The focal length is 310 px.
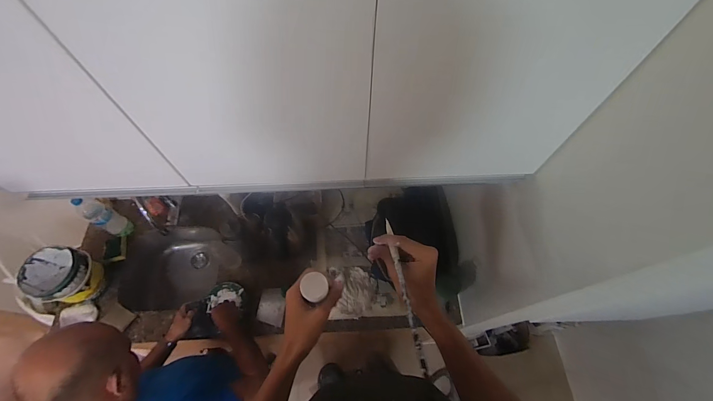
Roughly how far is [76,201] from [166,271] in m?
0.492

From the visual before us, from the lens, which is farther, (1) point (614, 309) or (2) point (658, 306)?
(1) point (614, 309)

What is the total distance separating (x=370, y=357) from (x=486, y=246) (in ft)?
2.836

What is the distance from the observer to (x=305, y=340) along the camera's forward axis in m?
0.444

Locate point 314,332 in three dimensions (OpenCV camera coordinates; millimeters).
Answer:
(-60, 188, 449)

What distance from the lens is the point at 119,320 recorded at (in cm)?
114.1

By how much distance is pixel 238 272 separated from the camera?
1215mm

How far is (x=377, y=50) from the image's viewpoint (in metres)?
0.604

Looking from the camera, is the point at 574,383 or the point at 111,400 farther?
the point at 574,383

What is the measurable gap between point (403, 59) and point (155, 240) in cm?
124.6

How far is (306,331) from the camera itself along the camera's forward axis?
44.8 centimetres

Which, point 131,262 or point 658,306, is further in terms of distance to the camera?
point 131,262

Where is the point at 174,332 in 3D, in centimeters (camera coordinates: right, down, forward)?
(-61.1, 44.3, 105.9)

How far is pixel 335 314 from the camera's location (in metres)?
1.124

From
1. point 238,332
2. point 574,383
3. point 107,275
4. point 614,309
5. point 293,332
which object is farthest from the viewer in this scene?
point 574,383

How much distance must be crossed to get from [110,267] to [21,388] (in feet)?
2.483

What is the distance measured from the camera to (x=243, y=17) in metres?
0.534

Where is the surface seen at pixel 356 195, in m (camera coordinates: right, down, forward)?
(0.001, -0.021, 1.360)

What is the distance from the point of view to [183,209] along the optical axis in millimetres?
1337

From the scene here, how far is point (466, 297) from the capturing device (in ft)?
3.776

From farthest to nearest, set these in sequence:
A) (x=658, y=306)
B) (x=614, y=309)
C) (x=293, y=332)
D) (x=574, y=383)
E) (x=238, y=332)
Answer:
(x=574, y=383)
(x=238, y=332)
(x=614, y=309)
(x=658, y=306)
(x=293, y=332)

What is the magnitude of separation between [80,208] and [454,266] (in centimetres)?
142.1

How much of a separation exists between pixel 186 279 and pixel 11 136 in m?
0.982
